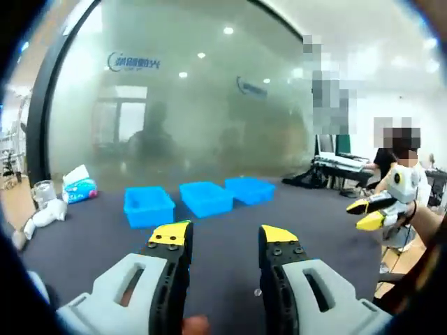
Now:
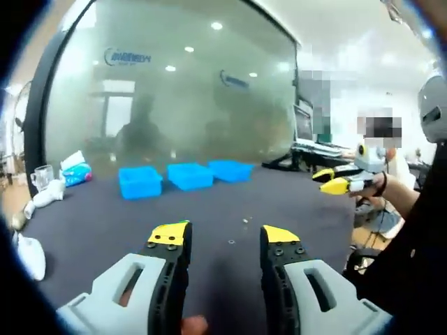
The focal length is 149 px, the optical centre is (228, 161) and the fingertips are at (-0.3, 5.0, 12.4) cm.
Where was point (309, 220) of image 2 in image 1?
[337, 250]
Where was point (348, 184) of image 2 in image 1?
[383, 219]
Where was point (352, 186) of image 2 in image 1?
[386, 221]
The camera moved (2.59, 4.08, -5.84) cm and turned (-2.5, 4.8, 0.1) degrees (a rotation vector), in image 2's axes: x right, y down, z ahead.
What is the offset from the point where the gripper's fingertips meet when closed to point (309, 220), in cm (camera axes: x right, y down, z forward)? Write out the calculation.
Match in image 1: (337, 250)
Lens distortion: too large to triangulate
Estimated depth ≈ 26.3 cm
Right of the camera ≈ 17.2 cm
Down from the camera ≈ 12.6 cm
From the fingertips = (right, down, depth) - fingertips = (17.2, 12.6, 26.3) - (-0.3, 5.0, 12.4) = (17.5, 7.6, 13.9) cm
Would closing now pinch that exact spot? no
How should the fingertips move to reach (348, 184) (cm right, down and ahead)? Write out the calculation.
Match in image 1: (383, 219)
Lens distortion: too large to triangulate
Estimated depth ≈ 22.0 cm
Right of the camera ≈ 23.8 cm
Down from the camera ≈ 4.6 cm
From the fingertips = (right, down, depth) - fingertips = (23.8, 4.6, 22.0) - (-0.3, 5.0, 12.4) = (24.1, -0.4, 9.6) cm
Would closing now pinch that exact spot? no
